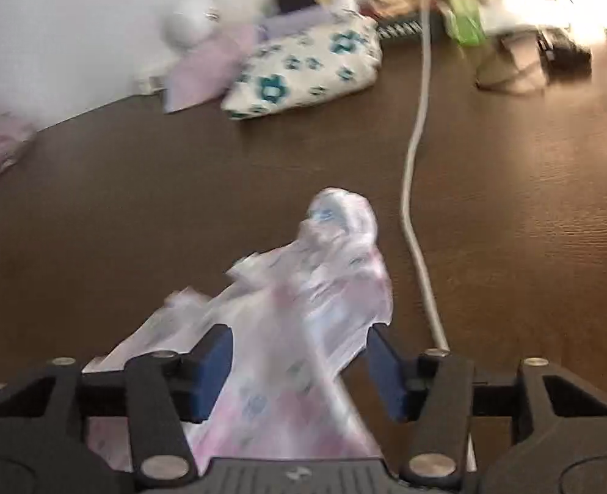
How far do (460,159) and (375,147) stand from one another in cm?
7.5

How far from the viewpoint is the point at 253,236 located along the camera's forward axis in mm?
314

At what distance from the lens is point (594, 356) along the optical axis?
0.556 ft

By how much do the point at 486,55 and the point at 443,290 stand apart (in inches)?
13.36

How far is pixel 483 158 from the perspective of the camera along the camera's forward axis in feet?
0.997

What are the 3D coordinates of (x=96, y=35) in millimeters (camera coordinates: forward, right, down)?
(698, -373, -375)

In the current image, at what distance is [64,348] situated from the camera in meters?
0.282

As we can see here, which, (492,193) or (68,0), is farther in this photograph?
(68,0)

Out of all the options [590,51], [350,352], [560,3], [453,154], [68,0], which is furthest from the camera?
[68,0]

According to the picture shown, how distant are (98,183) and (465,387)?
1.631 ft

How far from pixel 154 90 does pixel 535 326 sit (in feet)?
2.297

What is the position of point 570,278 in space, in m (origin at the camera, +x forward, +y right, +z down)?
(0.206, 0.136, 0.017)

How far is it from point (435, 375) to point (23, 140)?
0.881 metres

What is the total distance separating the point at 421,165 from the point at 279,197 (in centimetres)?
10.7

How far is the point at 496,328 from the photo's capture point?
20.0 cm

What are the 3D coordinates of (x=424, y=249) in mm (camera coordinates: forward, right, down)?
(255, 69, 2)

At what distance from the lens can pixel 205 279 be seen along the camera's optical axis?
0.962ft

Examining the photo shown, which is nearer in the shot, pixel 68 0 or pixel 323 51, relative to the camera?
pixel 323 51

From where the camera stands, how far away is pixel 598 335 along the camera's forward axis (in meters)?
0.176

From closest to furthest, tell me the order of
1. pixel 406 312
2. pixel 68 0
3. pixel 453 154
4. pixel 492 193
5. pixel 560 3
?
pixel 406 312, pixel 492 193, pixel 453 154, pixel 560 3, pixel 68 0

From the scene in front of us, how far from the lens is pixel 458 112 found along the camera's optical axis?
0.360 m

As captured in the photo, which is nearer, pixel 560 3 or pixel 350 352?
pixel 350 352

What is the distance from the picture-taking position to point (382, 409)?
173mm
